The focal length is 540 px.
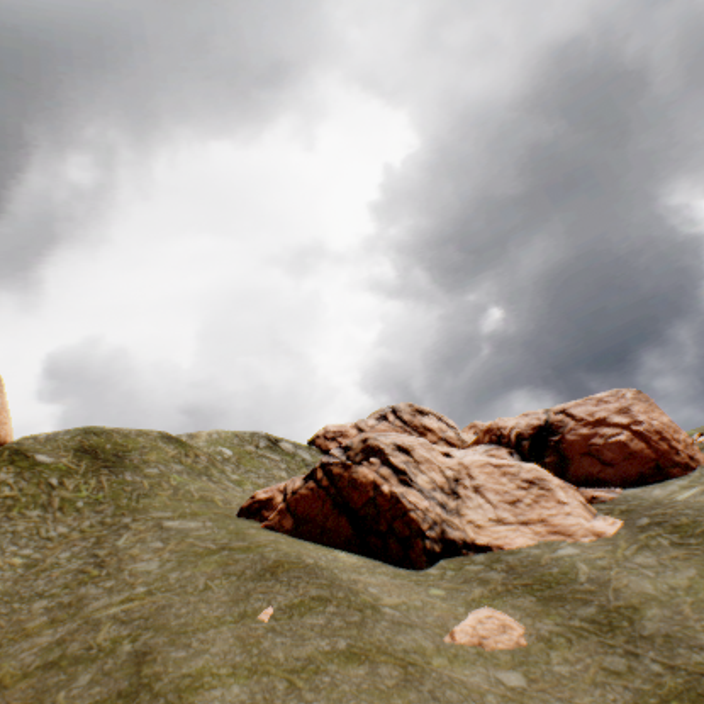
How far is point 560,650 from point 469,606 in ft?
12.5

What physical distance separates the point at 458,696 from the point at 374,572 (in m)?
8.54

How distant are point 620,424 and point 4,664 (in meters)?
30.5

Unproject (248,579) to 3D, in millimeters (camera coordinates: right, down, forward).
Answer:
(-4106, 8768, 21739)

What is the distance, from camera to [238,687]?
48.8 feet

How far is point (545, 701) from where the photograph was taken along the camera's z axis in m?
15.0

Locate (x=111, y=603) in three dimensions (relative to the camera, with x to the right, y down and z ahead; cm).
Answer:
(-922, 949, 2107)

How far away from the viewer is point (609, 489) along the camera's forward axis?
29.1 meters

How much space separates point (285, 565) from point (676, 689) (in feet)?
43.3

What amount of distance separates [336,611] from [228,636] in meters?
3.59

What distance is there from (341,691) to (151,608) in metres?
8.81

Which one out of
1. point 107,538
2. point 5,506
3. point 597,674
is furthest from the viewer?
point 5,506

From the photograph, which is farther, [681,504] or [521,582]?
[681,504]

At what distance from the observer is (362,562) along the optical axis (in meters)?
24.3

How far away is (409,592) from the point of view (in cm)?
2116

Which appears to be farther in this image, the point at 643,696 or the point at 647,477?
the point at 647,477

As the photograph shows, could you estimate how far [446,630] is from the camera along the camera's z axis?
18.3 meters

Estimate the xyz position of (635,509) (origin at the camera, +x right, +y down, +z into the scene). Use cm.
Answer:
(1266, 704, 2600)

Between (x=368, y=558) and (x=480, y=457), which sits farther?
(x=480, y=457)

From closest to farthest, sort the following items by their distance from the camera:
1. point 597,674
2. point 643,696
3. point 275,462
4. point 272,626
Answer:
point 643,696
point 597,674
point 272,626
point 275,462

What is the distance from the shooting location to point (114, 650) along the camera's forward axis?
1742 cm

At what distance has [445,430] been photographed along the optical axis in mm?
54498

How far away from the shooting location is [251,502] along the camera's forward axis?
103 feet
